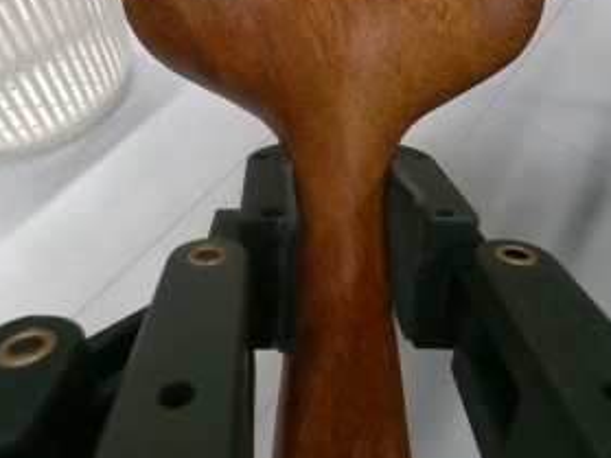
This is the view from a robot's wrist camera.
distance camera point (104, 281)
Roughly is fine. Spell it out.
Two hundred twenty-two millimetres.

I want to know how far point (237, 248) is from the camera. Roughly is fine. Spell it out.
Seventy-seven millimetres.

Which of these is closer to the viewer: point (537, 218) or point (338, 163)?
Point (338, 163).

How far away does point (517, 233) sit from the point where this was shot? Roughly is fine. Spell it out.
Two hundred fifty-four millimetres.

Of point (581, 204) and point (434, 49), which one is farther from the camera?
Point (581, 204).

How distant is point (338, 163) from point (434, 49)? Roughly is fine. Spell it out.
Twenty-seven millimetres.

